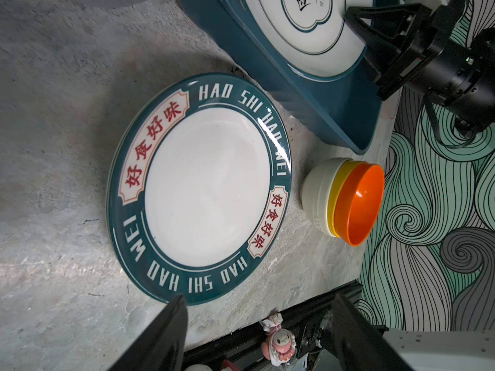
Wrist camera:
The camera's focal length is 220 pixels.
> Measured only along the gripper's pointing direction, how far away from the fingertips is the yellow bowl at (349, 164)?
about 22.1 centimetres
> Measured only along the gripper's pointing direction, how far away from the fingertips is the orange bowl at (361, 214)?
about 22.3 centimetres
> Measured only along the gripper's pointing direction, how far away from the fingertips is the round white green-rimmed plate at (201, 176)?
about 12.9 centimetres
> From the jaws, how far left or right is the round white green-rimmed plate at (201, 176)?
5.3 centimetres to the left
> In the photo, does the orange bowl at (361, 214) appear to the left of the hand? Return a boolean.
false
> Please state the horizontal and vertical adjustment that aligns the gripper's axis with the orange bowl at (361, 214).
16.1 centimetres to the right and 11.7 centimetres down
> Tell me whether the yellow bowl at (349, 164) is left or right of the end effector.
right
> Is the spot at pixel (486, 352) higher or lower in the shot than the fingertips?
lower
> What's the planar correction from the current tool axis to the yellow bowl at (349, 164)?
12.8 centimetres to the right and 3.7 centimetres down
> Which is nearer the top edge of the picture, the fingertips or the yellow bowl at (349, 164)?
the yellow bowl at (349, 164)
